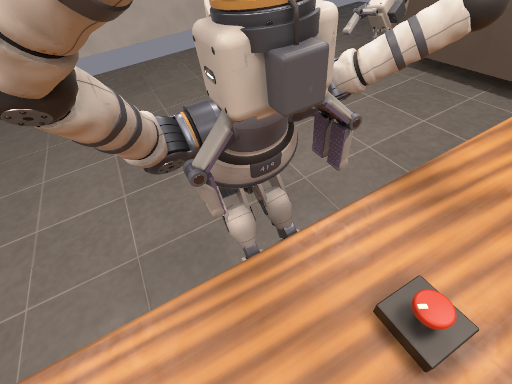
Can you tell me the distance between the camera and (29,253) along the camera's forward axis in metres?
1.641

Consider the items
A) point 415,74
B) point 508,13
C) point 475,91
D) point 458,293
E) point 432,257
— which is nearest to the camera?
point 458,293

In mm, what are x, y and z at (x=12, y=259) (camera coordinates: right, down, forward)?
(-1537, 426, 1623)

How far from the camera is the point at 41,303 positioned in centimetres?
139.0

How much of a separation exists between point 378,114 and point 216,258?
1890 millimetres

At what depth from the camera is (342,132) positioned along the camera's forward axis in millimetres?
233

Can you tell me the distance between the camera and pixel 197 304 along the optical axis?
16.86 inches

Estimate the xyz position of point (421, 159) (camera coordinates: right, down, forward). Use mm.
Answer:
(1178, -231, 1830)

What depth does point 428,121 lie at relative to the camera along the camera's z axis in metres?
2.136

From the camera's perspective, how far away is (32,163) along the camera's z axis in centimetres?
238.4

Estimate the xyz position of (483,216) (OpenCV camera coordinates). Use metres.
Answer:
(0.427, 0.046, 0.482)

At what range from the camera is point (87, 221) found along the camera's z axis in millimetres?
1781

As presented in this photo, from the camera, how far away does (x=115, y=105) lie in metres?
0.326

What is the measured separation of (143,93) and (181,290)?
2.767 m

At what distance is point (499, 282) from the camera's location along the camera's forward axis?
0.398m

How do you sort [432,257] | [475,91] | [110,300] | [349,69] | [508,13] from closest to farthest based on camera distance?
[432,257]
[349,69]
[110,300]
[508,13]
[475,91]

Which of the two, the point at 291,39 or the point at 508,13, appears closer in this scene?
the point at 291,39

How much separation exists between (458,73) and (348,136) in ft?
10.993

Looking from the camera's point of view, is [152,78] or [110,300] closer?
[110,300]

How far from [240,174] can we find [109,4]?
51.1 centimetres

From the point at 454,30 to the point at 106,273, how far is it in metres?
1.756

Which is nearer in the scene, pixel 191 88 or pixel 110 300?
pixel 110 300

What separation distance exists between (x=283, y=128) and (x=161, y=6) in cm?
563.5
